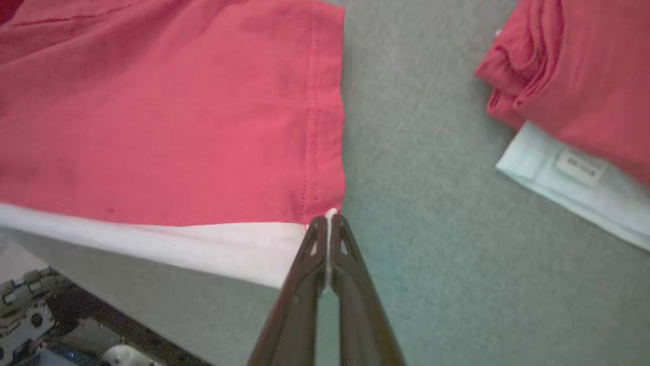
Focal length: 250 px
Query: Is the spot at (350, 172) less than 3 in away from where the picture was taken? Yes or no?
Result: no
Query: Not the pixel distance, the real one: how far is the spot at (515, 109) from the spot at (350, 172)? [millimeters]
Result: About 95 mm apart.
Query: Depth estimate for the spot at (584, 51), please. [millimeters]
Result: Somewhere near 120 mm.
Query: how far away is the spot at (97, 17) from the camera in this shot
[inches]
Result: I'd estimate 6.9 in.
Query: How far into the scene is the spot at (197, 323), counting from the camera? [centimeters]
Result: Approximately 17.7 cm.
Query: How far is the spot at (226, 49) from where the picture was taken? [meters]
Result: That's 0.166 m.
